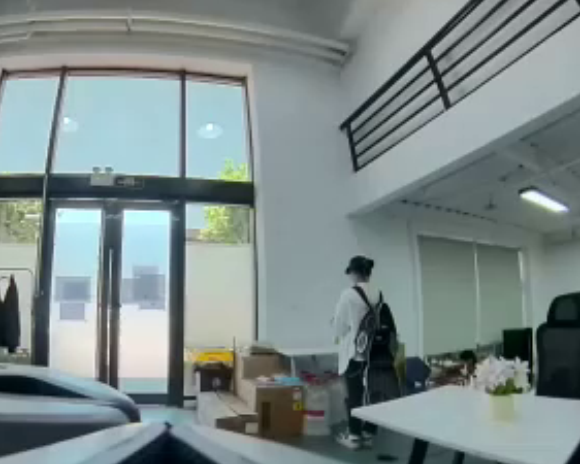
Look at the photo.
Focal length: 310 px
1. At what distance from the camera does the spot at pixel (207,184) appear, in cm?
From where the picture was taken, the spot at pixel (207,184) is about 383.2 cm away.
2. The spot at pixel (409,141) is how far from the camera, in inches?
The spot at pixel (409,141) appears at a camera distance of 129.3 in.
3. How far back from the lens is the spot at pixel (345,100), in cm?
The spot at pixel (345,100) has a depth from the camera of 457.8 cm.
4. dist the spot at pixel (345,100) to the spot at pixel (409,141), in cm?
The distance separating the spot at pixel (345,100) and the spot at pixel (409,141) is roughly 165.5 cm.
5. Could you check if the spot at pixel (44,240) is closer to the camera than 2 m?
no
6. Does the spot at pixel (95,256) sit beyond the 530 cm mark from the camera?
no
